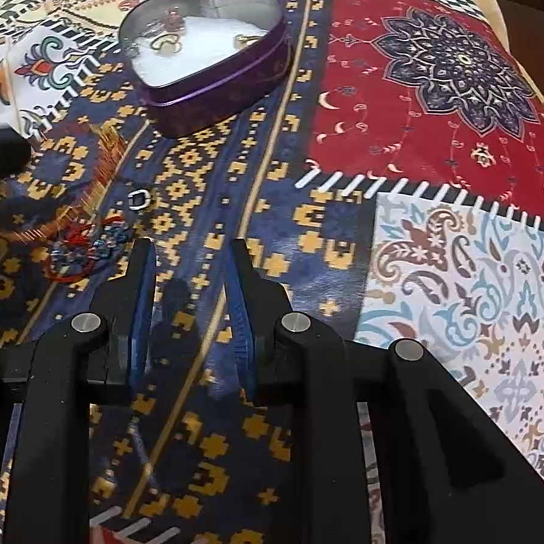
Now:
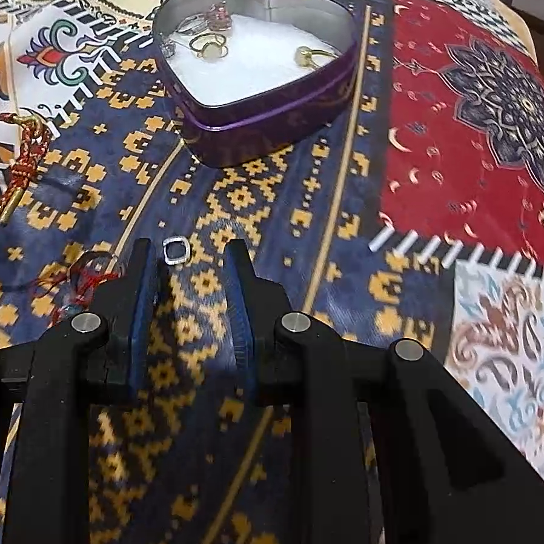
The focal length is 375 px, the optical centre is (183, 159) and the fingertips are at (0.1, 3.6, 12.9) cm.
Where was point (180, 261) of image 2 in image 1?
[142, 207]
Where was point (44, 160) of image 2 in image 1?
[40, 148]
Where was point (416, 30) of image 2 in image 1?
[354, 9]
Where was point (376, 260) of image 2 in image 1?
[301, 196]
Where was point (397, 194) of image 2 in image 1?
[323, 143]
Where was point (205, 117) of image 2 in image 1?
[156, 97]
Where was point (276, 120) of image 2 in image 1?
[217, 94]
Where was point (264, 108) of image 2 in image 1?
[202, 85]
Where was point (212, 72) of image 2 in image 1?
[169, 66]
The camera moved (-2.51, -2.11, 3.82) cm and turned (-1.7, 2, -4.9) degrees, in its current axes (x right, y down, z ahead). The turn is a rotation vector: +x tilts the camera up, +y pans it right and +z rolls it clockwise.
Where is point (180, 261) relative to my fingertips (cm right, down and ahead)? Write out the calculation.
Match in image 1: (142, 207)
Lens distortion: small
Corrected for the turn = (142, 207) rotated by (1.7, -2, 4.9) degrees = (125, 192)
Disparity in y = 192 - 261 = -69 px
Pixels from centre = 192 - 159 = 33 px
Depth = (focal length · move down - pixels from centre · move ahead) / disparity = (375 · (-2.11) - 33 · 3.82) / (-69) = (-791.25 - 126.06) / (-69) = -917.31 / (-69) = 13.3 cm
Right of the camera = (x - centre x) · depth / focal length = (180 - 183) · 13.3 / 375 = -0.1 cm
Down from the camera = (y - centre y) · depth / focal length = (261 - 159) · 13.3 / 375 = 3.6 cm
From the fingertips = (right, down, depth) - fingertips = (-0.1, 3.6, 13.3) - (0.1, 3.6, 12.9) = (-0.2, 0.0, 0.4) cm
Between the fingers? yes
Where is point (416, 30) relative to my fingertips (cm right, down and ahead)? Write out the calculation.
Match in image 1: (354, 9)
Lens distortion: too large to triangulate
Depth by eye ≈ 19.0 cm
Right of the camera ≈ 14.5 cm
Down from the camera ≈ -8.0 cm
From the fingertips = (right, down, depth) - fingertips = (14.5, -8.0, 19.0) - (0.1, 3.6, 12.9) = (14.4, -11.6, 6.1) cm
Between the fingers? no
